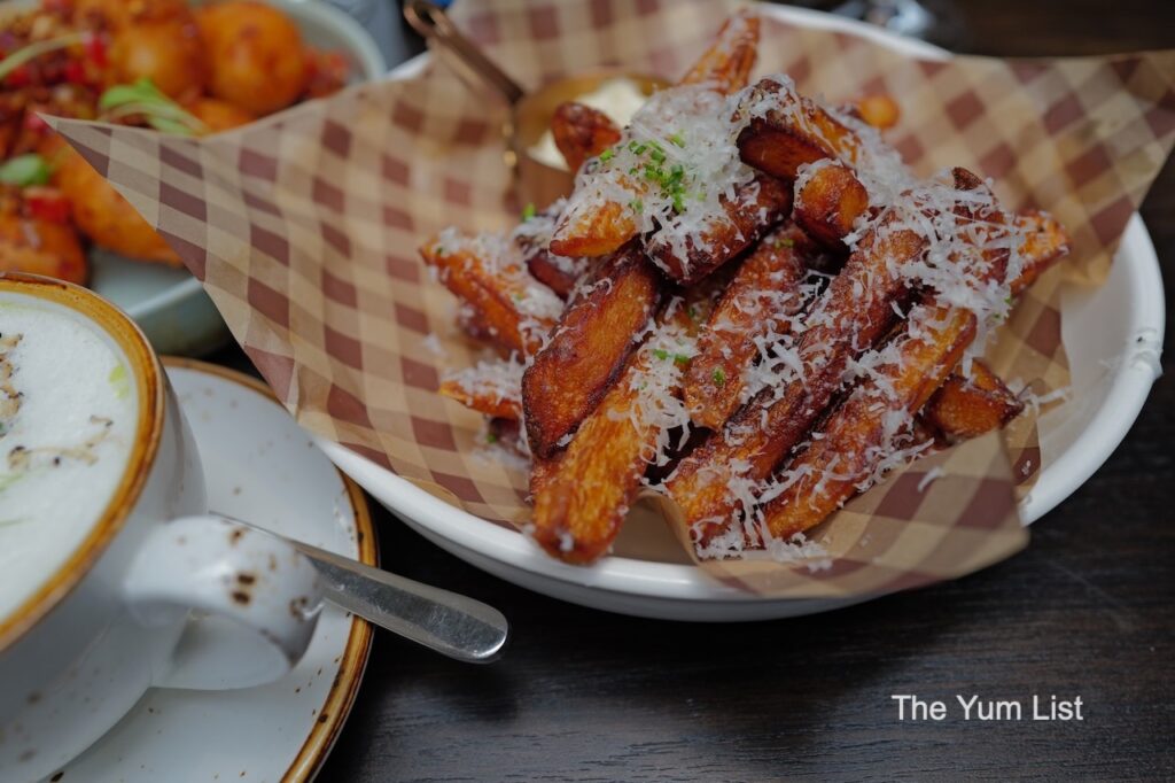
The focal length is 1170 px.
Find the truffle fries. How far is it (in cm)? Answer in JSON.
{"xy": [737, 331], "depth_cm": 26.2}
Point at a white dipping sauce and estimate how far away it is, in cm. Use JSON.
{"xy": [600, 101], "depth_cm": 39.4}
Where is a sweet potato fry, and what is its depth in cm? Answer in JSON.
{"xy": [818, 378], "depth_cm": 25.4}
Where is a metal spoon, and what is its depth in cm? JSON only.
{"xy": [406, 605], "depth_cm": 26.4}
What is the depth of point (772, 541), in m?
0.253
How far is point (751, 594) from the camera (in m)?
0.243
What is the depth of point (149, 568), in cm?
22.1
